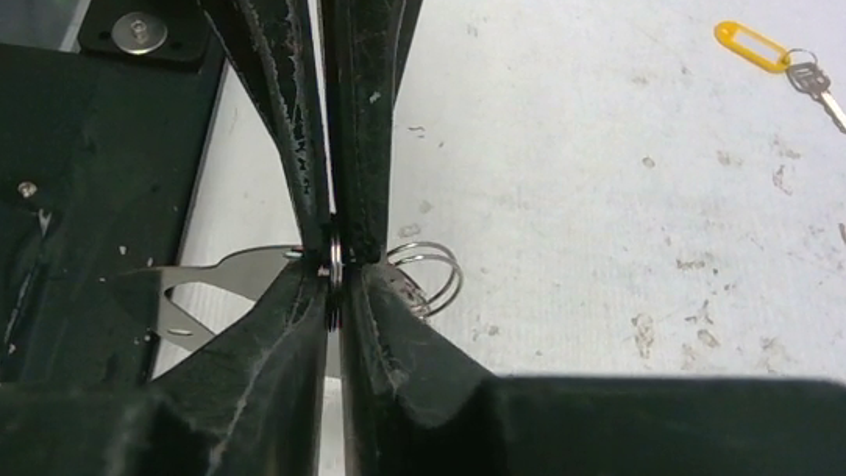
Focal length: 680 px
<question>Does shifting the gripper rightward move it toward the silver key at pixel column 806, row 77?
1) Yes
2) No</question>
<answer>1)</answer>
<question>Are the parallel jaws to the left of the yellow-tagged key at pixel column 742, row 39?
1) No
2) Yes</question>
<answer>2)</answer>
